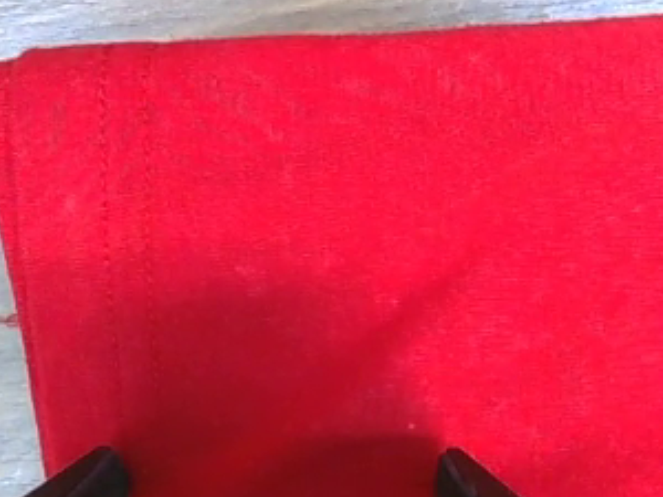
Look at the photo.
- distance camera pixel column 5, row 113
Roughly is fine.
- 0.13 meters
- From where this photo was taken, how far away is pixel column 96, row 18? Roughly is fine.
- 0.14 meters
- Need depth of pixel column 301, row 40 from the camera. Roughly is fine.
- 0.14 meters
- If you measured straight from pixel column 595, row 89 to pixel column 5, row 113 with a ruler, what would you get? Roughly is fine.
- 0.09 meters
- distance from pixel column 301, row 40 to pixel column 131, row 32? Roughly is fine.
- 0.03 meters
